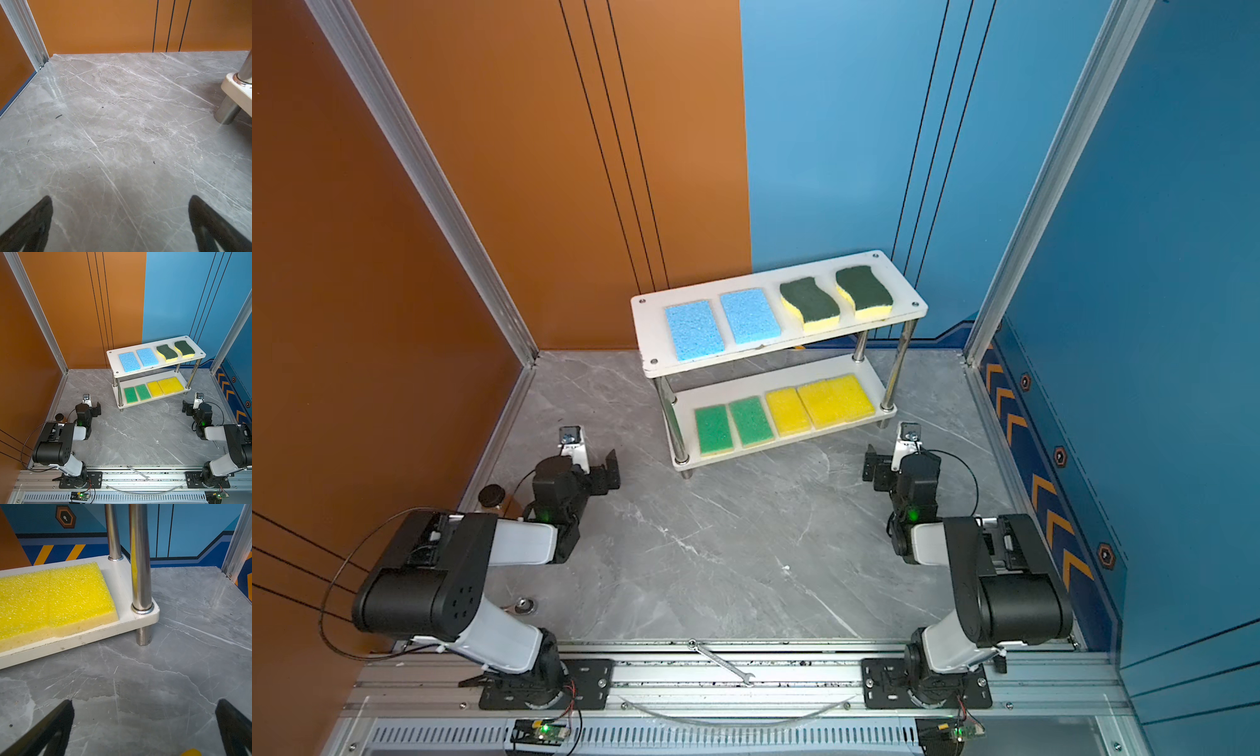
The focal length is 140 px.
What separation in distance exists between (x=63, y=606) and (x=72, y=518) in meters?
0.307

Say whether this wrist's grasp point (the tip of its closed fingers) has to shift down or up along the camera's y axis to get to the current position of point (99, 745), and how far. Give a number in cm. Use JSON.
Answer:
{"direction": "down", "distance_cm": 6.3}

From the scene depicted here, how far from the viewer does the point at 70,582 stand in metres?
0.195

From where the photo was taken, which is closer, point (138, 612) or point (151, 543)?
point (138, 612)

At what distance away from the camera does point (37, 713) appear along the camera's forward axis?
0.183 meters

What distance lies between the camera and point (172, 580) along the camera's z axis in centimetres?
34.7

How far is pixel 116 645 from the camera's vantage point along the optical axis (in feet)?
0.764

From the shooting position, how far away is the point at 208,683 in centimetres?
17.6

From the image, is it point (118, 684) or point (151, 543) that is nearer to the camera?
point (118, 684)

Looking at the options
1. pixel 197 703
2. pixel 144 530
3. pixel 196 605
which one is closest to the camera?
pixel 144 530

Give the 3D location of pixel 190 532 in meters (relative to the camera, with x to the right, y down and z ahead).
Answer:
(0.176, -0.248, 0.357)

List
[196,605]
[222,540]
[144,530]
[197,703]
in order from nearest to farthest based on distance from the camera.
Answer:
1. [144,530]
2. [197,703]
3. [196,605]
4. [222,540]

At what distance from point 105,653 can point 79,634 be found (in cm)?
6.9

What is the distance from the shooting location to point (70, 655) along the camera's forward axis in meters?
0.230

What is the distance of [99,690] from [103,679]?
1.3 centimetres

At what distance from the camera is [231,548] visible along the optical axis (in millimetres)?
363

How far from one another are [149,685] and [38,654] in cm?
13.2

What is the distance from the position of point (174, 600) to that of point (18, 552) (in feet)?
1.422

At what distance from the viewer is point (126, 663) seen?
0.210 m

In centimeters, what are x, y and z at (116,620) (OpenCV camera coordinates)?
(-1.0, -1.0, 17.2)

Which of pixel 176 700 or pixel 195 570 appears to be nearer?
pixel 176 700

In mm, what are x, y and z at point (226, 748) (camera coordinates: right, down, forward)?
(60, 66, 78)

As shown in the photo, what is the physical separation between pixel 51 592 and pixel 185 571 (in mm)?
336

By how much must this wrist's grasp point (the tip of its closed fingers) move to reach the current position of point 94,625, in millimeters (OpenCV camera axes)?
(-47, -52, 72)

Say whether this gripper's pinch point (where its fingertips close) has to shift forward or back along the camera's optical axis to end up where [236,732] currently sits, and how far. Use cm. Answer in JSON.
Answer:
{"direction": "back", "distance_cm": 2.6}

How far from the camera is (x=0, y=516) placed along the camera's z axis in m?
0.370

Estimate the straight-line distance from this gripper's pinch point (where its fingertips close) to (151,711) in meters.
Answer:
0.084
